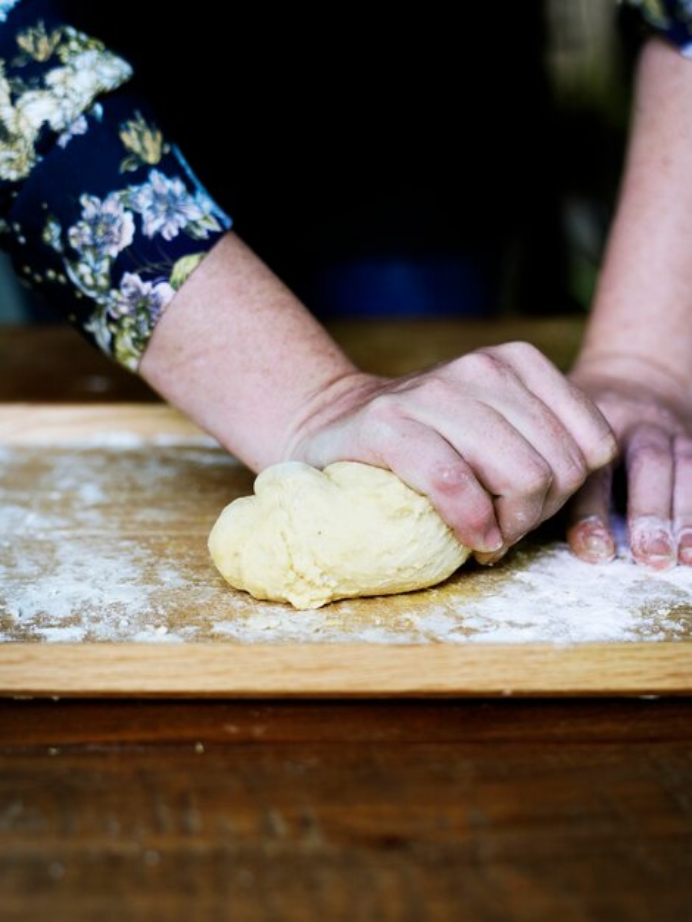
| the pale yellow dough range from camera | 72.7 cm |
